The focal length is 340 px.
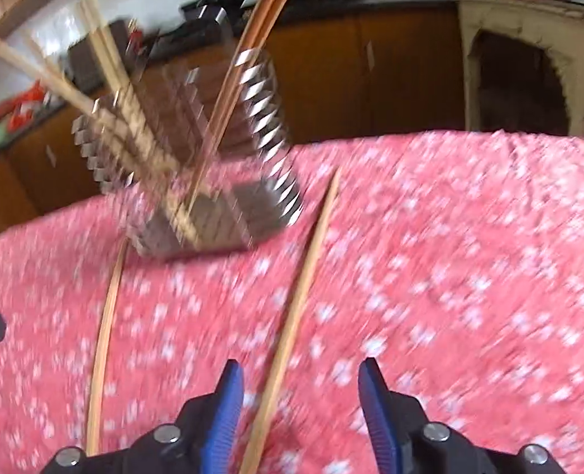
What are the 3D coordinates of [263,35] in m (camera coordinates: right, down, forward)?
(-0.016, -0.115, 0.169)

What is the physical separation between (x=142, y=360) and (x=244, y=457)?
0.095 metres

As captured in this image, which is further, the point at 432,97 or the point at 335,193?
the point at 432,97

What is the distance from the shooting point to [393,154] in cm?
31.2

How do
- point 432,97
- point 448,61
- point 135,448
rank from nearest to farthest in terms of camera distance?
1. point 135,448
2. point 448,61
3. point 432,97

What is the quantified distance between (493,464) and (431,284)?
132mm

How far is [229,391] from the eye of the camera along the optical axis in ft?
0.319

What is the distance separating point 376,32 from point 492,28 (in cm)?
44.8

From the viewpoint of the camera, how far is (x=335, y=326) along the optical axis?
176 millimetres

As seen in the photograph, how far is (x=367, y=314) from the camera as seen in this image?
0.585 ft

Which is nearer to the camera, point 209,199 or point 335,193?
point 209,199

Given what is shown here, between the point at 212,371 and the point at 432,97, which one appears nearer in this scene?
the point at 212,371

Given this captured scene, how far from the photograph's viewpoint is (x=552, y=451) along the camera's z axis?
9.3 cm

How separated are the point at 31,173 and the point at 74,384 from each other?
6.090 ft

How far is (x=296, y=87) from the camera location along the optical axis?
124.0cm

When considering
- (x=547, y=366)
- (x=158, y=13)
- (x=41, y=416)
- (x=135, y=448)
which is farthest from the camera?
(x=158, y=13)

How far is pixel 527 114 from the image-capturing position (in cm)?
78.7

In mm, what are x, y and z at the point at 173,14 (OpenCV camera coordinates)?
(-626, -1209, 1471)

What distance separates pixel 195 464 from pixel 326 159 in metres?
0.297

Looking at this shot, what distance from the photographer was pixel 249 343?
0.588ft

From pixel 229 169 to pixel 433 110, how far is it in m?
1.303

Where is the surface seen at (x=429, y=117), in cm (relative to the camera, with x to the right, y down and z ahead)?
(55.7, -51.0, 128.1)

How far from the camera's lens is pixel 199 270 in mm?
239
